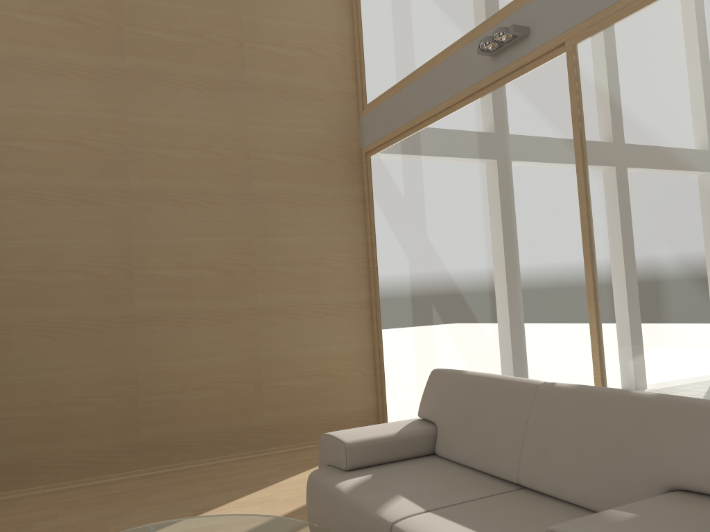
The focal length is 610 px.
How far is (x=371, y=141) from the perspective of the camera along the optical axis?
5.68m

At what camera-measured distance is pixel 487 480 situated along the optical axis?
2.68m

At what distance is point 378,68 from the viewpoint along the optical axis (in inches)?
220

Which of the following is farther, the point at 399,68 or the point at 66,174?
the point at 399,68

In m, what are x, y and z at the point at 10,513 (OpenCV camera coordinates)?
(-2.26, 1.62, 4.03)

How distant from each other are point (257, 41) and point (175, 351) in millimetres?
2813

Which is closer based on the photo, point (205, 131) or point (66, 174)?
point (66, 174)

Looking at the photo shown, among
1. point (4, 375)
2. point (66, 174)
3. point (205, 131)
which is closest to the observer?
point (4, 375)

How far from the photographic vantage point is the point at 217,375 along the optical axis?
201 inches

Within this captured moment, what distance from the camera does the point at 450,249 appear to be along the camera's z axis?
4638mm

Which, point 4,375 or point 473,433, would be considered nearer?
point 473,433

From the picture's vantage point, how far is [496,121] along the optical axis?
4111 mm

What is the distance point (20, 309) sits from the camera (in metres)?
4.53

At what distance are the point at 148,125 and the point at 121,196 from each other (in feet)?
2.09

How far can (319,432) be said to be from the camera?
5446 mm

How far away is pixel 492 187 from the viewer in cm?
417

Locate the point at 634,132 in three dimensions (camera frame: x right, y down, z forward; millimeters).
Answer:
(1411, -675, 3109)

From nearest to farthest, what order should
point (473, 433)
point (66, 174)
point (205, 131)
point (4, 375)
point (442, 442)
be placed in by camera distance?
1. point (473, 433)
2. point (442, 442)
3. point (4, 375)
4. point (66, 174)
5. point (205, 131)

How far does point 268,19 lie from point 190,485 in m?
4.00

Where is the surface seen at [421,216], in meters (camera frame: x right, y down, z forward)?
(0.54, -0.40, 4.99)

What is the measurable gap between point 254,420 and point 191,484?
87 centimetres

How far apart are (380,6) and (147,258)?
3007mm

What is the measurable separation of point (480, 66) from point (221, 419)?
11.2ft
